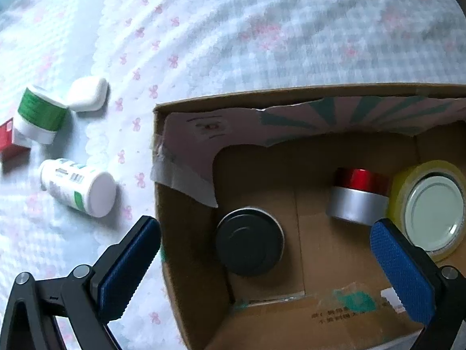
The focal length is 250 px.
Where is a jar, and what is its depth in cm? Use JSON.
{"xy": [250, 248], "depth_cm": 16.9}
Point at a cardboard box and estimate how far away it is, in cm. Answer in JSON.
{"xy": [194, 325], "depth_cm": 12.6}
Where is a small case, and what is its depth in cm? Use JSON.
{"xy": [87, 94], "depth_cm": 23.4}
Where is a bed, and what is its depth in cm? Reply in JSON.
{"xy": [266, 21], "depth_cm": 25.9}
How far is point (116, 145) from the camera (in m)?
0.228
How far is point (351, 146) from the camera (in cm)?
21.0
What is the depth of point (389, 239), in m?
0.092
